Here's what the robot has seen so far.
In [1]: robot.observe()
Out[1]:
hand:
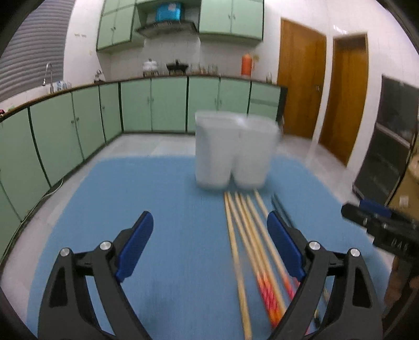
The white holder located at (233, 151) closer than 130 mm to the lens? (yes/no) No.
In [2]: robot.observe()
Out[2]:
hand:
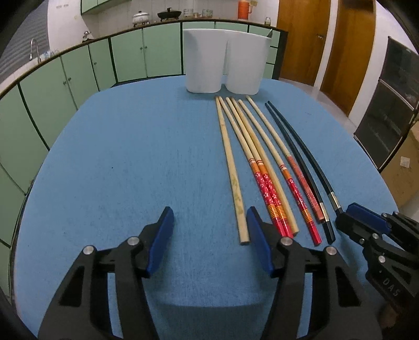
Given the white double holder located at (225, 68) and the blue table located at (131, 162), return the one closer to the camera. The blue table.
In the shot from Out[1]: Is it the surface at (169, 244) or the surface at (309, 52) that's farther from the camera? The surface at (309, 52).
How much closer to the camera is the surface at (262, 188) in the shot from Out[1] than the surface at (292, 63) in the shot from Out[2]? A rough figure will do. 1554 mm.
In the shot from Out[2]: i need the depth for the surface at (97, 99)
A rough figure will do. About 277 mm.
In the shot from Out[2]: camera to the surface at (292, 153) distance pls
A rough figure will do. About 170 mm.
